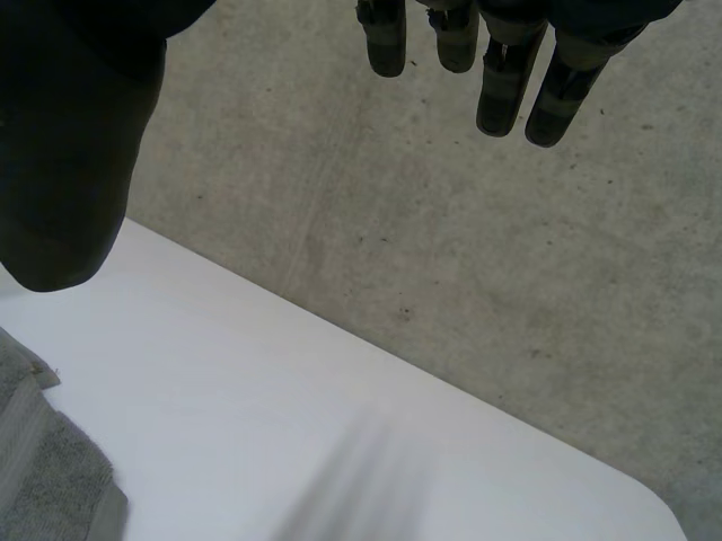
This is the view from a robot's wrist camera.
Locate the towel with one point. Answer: [46, 461]
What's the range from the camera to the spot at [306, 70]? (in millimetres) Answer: approx. 698 millimeters
